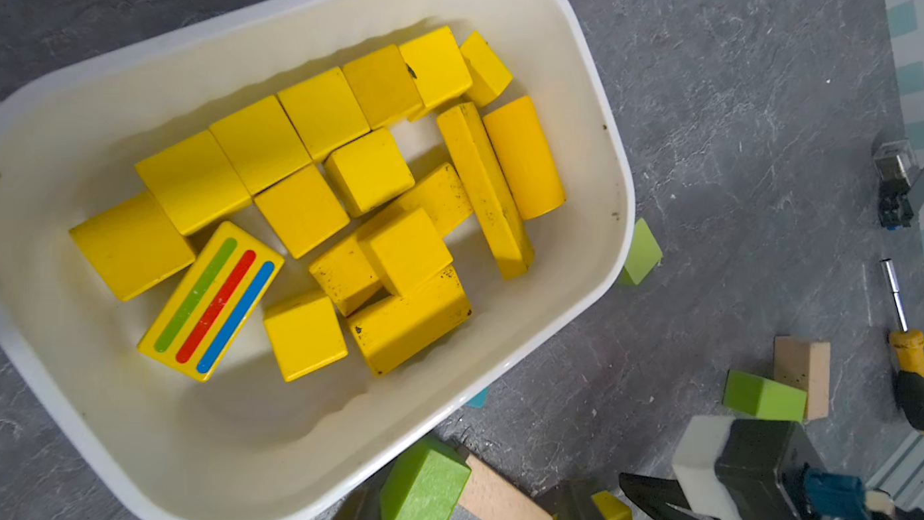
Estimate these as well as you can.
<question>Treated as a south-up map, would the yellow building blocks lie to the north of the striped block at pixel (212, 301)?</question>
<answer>No</answer>
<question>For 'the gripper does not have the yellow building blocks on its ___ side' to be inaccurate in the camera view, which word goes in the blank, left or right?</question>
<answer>Left</answer>
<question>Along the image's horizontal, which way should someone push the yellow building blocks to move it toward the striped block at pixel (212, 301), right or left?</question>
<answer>Left</answer>
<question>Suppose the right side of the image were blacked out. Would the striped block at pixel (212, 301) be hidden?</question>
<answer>No</answer>
